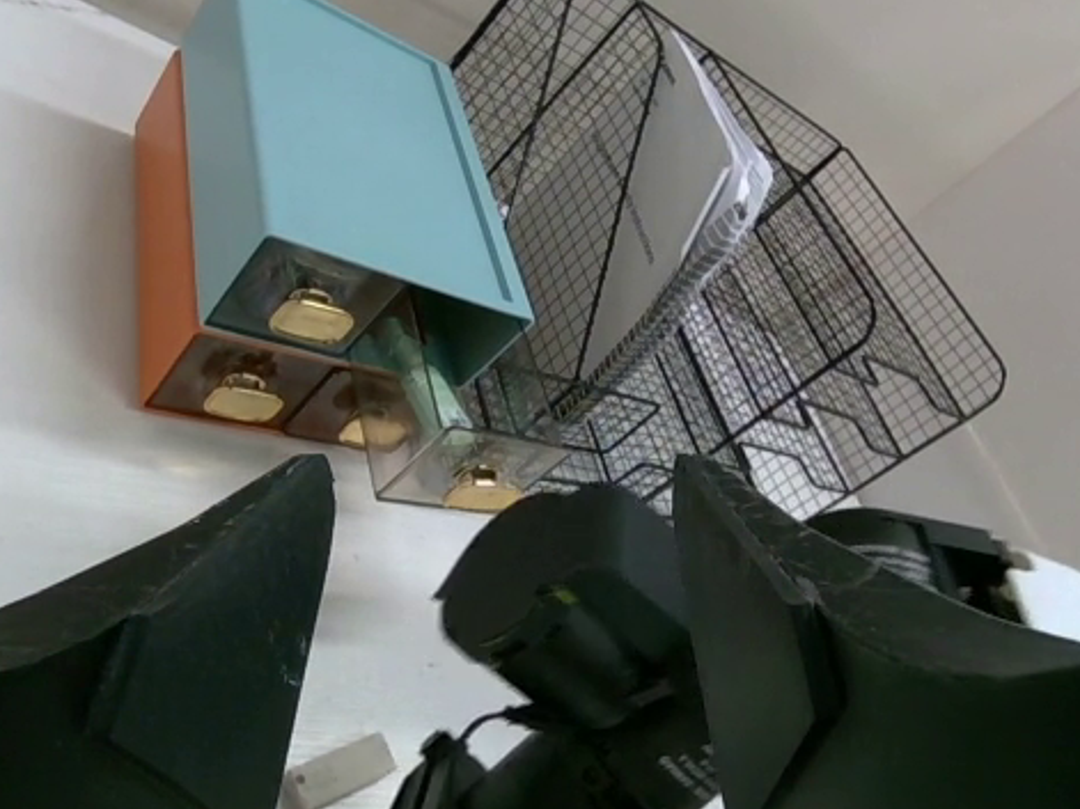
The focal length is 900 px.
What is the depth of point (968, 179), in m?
1.019
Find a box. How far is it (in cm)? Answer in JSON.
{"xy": [338, 189], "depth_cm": 45.0}
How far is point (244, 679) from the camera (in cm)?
10.4
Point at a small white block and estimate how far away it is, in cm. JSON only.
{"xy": [333, 775], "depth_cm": 41.9}
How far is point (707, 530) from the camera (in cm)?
11.8
